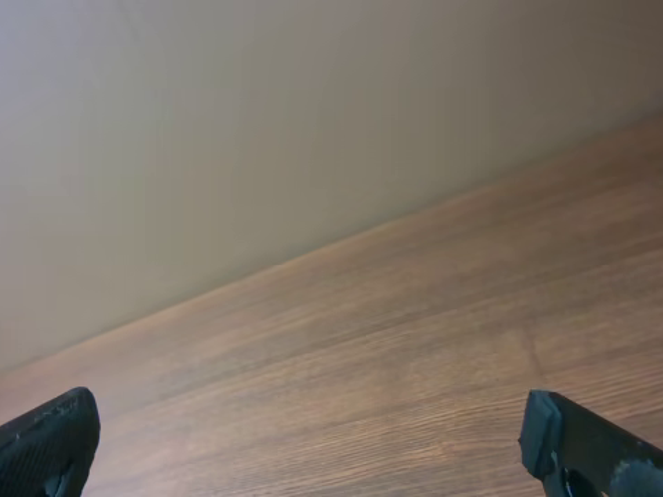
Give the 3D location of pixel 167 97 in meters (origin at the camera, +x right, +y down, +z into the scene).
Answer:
(-0.213, -0.197, 0.574)

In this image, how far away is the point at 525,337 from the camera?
34.2 centimetres

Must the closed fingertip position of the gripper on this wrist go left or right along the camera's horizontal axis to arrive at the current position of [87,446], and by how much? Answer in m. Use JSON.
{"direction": "left", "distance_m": 0.046}

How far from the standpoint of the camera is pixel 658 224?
0.387 m

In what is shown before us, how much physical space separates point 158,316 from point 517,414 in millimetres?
569

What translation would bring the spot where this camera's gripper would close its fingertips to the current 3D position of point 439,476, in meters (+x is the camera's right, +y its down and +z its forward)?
(0.070, 0.106, 0.181)

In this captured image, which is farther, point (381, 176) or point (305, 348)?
point (381, 176)

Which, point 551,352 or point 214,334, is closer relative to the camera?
point 551,352

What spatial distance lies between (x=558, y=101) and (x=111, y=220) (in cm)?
63.7

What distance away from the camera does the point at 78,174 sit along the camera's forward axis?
2.053 feet

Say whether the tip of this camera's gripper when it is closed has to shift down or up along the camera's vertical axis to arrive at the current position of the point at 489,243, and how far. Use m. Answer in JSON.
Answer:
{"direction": "up", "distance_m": 0.040}

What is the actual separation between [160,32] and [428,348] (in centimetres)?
48.1

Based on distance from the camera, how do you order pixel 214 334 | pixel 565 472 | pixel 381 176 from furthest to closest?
pixel 381 176 → pixel 214 334 → pixel 565 472

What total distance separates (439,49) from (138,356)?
0.558 m

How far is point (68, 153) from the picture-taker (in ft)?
2.007

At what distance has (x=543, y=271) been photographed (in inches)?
15.66

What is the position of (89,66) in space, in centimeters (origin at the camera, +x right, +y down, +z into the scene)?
(-31.0, -23.2, 55.7)

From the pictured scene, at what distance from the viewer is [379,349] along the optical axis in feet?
1.320

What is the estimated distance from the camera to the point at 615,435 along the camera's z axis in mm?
73

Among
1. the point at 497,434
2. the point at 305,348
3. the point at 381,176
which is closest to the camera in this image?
the point at 497,434

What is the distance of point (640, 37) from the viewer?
0.528 meters

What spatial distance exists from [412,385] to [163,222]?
1.516ft

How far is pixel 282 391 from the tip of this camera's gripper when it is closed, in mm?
332

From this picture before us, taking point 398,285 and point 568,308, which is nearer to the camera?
point 568,308

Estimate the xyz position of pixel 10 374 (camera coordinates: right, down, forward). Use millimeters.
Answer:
(-572, 225, 773)

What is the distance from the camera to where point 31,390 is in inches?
26.35

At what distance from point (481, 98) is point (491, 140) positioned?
2.21 inches
